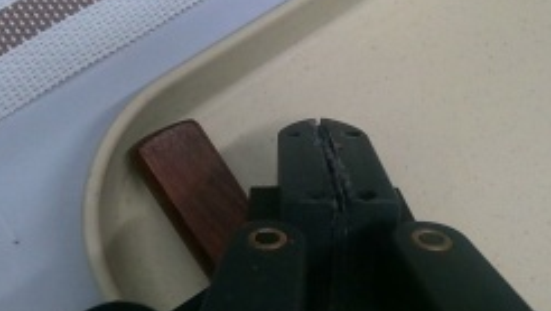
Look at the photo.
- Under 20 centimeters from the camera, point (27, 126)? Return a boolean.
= True
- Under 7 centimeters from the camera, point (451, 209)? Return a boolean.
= False
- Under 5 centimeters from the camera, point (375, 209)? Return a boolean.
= False
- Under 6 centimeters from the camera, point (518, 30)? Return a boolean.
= False
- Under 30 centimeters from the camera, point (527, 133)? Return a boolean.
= True
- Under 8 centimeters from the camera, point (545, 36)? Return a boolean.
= False
